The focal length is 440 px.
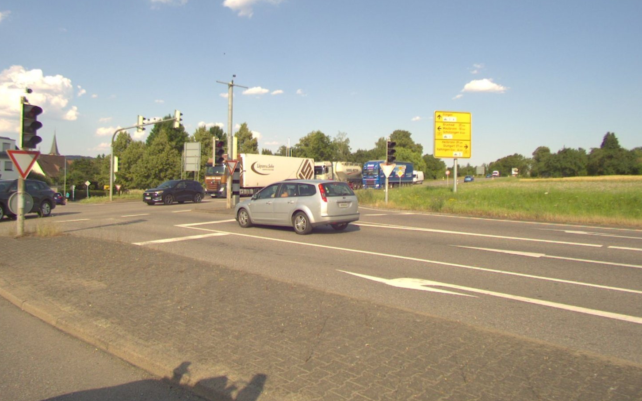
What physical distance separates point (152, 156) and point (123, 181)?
7131 mm

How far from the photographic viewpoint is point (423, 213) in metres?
19.8

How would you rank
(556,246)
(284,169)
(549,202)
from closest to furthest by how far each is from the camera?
(556,246) → (549,202) → (284,169)

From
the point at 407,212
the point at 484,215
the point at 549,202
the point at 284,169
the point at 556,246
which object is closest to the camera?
the point at 556,246

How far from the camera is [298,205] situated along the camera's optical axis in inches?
477

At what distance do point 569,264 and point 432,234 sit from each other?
4339mm

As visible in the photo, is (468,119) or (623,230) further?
(468,119)

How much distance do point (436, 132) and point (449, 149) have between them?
1162 mm

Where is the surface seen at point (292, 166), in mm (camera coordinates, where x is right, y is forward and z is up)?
(-3160, 47870, 3658)

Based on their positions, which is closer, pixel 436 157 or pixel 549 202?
pixel 549 202

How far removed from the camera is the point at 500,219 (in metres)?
16.7

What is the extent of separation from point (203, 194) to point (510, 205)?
2040 cm

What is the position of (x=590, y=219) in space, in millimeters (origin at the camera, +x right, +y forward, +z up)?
(8460, 14744, -537)

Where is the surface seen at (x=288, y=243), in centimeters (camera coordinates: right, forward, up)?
(-79, 1065, -100)

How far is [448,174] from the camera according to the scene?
225 ft

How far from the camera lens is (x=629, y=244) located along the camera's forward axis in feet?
34.1

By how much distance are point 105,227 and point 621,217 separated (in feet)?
55.6

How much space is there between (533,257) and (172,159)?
57002 mm

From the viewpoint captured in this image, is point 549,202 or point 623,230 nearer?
point 623,230

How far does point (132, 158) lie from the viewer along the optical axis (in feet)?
201

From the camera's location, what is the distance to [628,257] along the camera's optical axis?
885 cm

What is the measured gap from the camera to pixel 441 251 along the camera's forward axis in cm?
934

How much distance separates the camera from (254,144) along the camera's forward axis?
60.3 m
